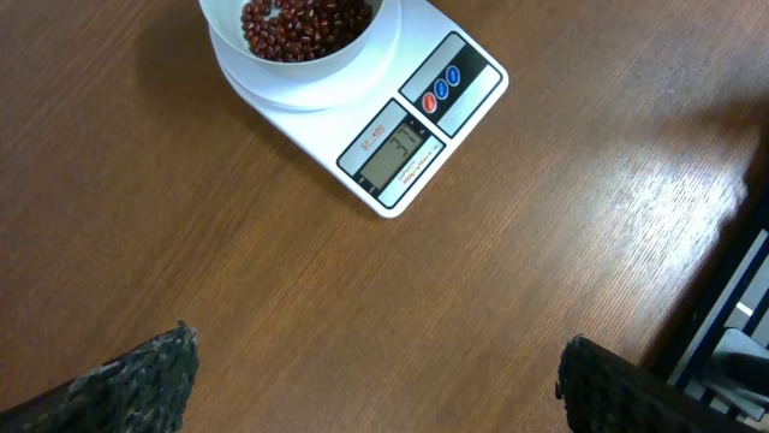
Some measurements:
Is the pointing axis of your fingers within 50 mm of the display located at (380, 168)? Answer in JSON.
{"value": true}

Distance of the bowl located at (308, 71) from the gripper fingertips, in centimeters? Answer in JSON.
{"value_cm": 20.7}

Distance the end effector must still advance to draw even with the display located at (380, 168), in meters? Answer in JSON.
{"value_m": 0.210}

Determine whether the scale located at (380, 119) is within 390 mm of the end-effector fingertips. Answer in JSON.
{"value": true}

